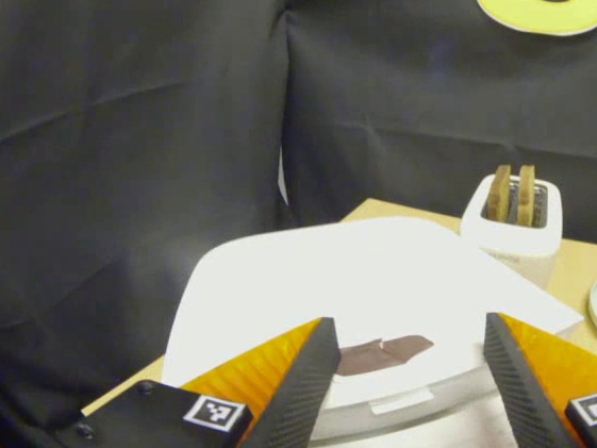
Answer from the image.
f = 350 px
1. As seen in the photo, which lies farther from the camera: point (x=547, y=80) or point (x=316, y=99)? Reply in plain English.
Probably point (x=316, y=99).
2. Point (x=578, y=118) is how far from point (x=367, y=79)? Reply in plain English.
I'd say 493 millimeters.
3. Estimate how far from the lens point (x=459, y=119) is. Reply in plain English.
Approximately 629 millimeters.
